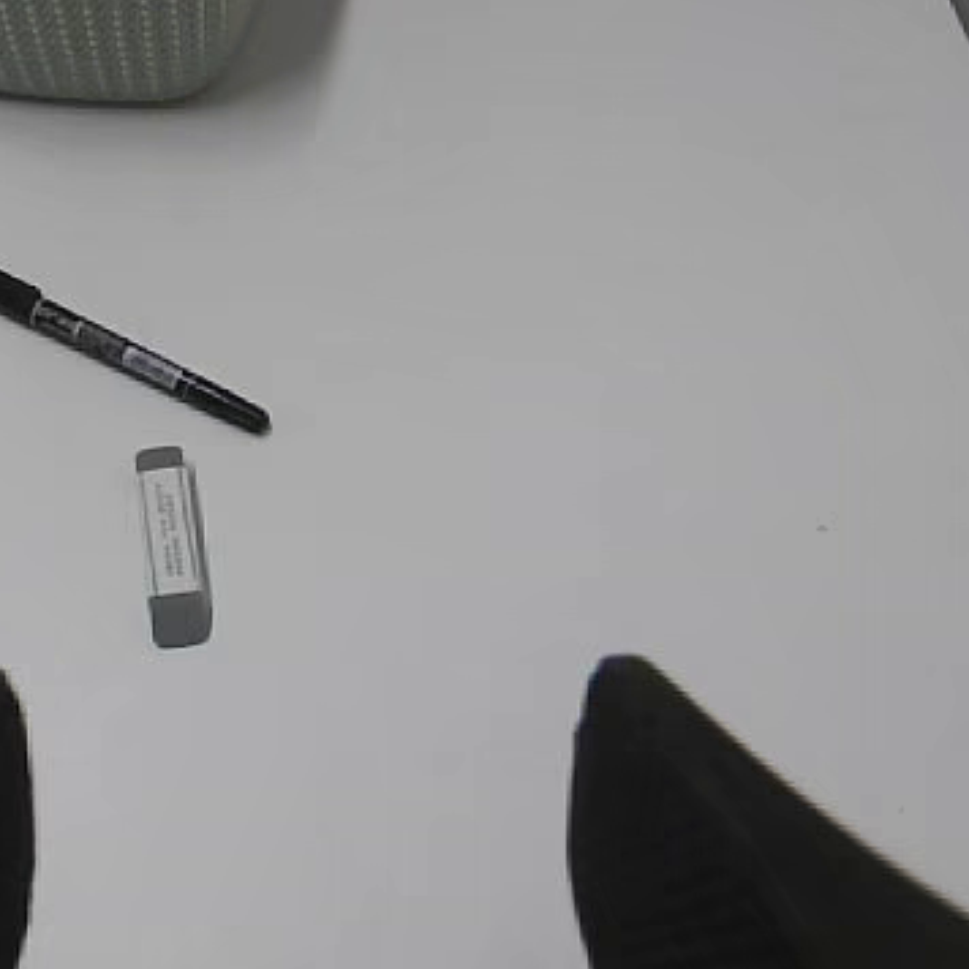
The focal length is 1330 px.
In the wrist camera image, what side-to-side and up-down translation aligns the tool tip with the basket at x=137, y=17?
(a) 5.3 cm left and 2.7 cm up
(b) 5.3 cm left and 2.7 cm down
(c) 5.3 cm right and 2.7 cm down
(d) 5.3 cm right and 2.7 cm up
a
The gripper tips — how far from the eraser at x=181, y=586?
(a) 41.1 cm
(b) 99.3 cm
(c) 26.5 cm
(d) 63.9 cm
c
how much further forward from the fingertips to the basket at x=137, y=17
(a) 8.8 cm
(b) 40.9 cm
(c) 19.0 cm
b
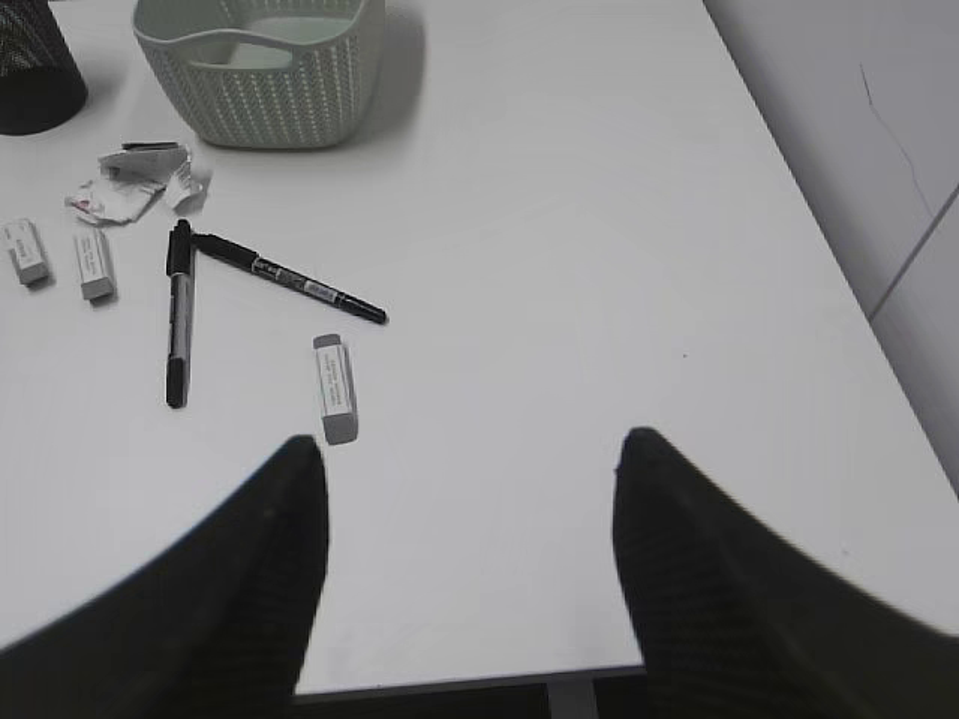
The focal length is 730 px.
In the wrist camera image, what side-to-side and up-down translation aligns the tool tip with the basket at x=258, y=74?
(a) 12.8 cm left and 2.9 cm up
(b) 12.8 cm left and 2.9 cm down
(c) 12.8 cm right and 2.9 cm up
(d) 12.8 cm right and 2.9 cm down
a
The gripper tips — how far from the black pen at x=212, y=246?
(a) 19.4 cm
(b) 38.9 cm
b
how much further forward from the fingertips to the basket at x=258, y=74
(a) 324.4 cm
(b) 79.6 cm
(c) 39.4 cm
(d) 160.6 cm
c
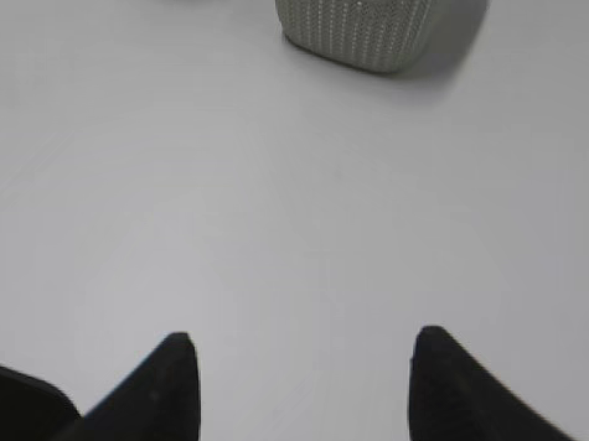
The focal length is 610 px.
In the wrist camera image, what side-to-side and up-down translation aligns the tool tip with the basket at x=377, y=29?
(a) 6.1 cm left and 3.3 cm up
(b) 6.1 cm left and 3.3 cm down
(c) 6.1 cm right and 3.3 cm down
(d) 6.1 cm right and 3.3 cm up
d
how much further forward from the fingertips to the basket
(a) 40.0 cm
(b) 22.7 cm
a
